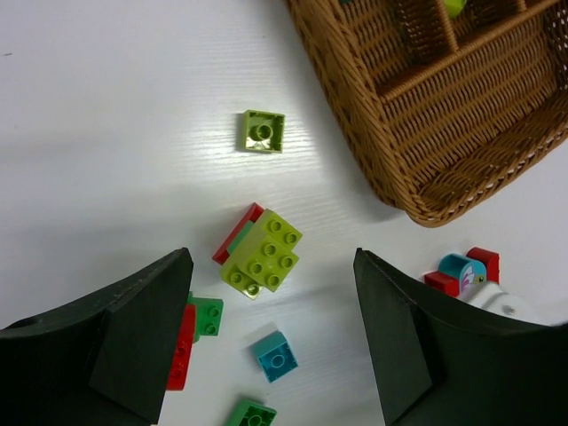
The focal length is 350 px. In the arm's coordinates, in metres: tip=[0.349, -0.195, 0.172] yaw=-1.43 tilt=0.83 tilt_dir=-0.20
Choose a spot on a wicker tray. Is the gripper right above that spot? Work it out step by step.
Wicker tray: pixel (426, 160)
Where the gripper would land: (214, 217)
Error right in the image ≈ 0.215 m
Error up in the image ≈ 0.049 m
Image right, in the arm's axes = (cos(yaw), sin(yaw)) = (cos(-1.43), sin(-1.43)) = (0.140, -0.990)
Image up, in the arm's axes = (-sin(yaw), cos(yaw)) = (0.990, 0.140)
Move = error right * image right + error up * image up = 0.215 * (0.140, -0.990) + 0.049 * (0.990, 0.140) = (0.079, -0.206) m
New position = tip + move = (0.349, -0.195) + (0.079, -0.206) = (0.428, -0.401) m
Distance to move = sqrt(0.079^2 + (-0.206)^2) = 0.221 m
Lined up (within 0.02 m)? 0.221 >= 0.02, so no
